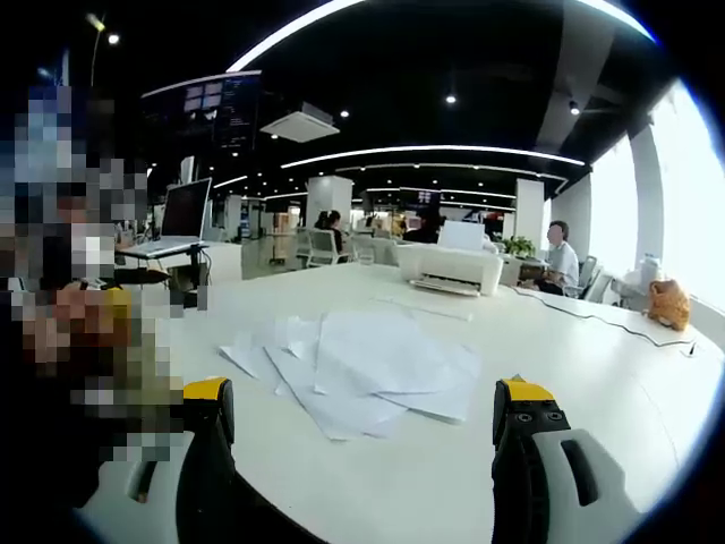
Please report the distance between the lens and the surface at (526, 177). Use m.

Around 4.444 meters.

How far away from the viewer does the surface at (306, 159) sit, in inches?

Maybe 192.9 inches.

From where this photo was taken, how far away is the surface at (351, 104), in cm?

288.0 centimeters, roughly.

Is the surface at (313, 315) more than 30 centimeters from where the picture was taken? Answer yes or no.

Yes.

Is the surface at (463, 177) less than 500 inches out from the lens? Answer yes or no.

Yes.

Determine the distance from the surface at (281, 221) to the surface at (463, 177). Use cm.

About 457.7 centimeters, straight-line.

